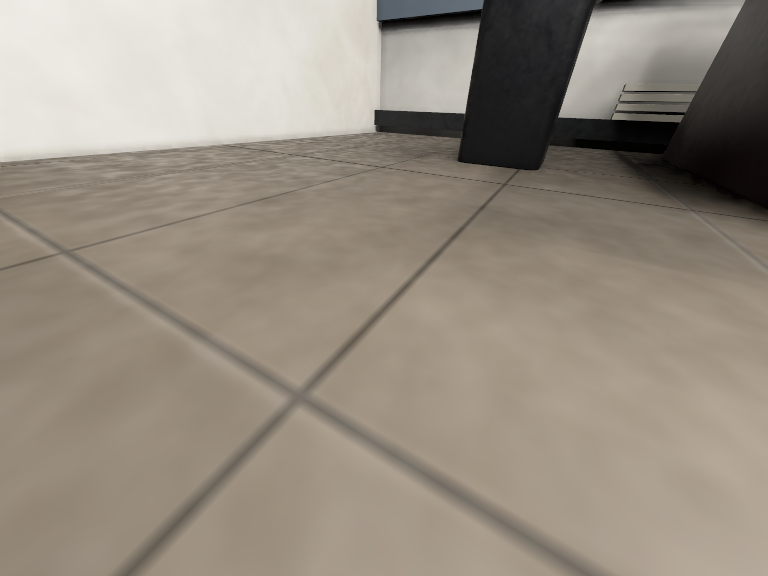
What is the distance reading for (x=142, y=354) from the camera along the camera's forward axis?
9.42 inches

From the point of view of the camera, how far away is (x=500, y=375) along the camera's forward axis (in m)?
0.23

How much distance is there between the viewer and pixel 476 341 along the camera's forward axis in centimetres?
26.7

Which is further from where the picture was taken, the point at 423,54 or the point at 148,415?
the point at 423,54

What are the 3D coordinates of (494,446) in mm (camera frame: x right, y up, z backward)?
(74, -106, -183)

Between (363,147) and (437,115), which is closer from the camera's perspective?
(363,147)

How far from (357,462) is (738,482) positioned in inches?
9.33

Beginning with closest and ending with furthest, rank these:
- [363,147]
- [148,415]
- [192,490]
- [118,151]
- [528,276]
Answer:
[192,490]
[148,415]
[528,276]
[118,151]
[363,147]

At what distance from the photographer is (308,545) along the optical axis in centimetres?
13.9

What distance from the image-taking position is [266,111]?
5.311 feet

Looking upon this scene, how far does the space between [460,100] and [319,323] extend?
2572mm

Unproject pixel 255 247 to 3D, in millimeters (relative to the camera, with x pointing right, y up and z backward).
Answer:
(-200, 63, -425)

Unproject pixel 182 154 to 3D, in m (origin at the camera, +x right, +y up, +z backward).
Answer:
(-0.843, 0.559, -1.144)

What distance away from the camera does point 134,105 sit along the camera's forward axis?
3.692 feet

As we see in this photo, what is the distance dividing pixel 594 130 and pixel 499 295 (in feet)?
7.33

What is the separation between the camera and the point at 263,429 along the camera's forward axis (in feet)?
0.61

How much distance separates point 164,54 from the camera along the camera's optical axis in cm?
115.8

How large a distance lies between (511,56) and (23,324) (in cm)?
136.5

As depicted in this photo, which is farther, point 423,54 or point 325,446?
point 423,54

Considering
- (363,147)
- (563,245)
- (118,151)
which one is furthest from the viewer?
(363,147)

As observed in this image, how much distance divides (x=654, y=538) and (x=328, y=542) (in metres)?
0.17

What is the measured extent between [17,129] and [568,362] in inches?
64.35

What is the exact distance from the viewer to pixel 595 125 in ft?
5.97
